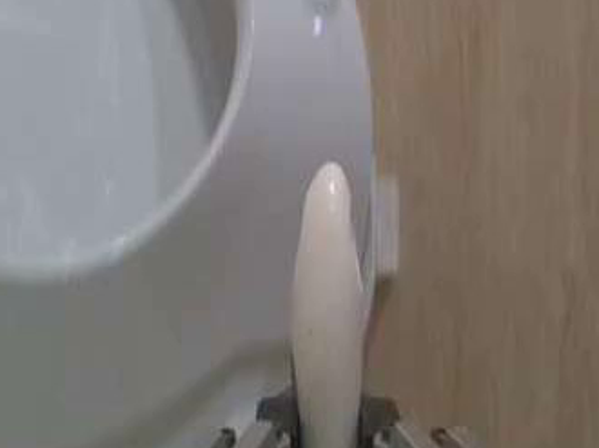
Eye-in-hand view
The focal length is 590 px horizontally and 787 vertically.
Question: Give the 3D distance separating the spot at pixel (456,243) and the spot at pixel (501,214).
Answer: about 6.7 cm

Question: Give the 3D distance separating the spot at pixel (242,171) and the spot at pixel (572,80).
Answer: about 44.3 cm

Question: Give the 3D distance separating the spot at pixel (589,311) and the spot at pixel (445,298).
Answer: about 17.5 cm

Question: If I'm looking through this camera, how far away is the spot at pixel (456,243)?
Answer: about 71.6 cm

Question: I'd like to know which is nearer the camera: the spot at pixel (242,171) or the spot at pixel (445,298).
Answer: the spot at pixel (242,171)

